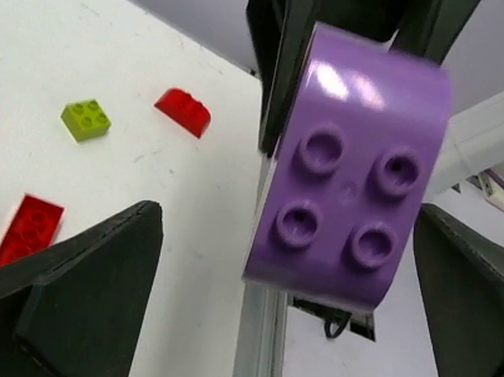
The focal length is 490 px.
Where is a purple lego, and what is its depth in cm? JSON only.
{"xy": [371, 108], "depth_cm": 10.1}
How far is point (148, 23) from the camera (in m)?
0.63
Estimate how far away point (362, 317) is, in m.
0.57
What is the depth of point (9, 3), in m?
0.51
